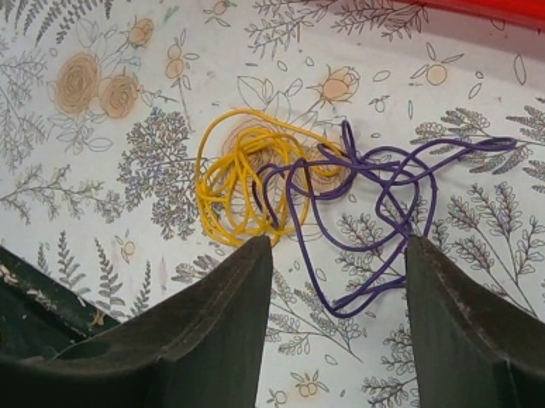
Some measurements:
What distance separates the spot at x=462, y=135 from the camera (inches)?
~8.7 in
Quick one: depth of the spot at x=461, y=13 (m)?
~0.226 m
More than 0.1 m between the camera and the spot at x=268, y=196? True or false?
true
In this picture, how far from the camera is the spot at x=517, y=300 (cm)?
~20.1 cm
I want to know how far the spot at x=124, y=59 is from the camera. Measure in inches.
~13.3 in
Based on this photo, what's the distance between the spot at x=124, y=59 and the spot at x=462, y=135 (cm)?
~21.0 cm
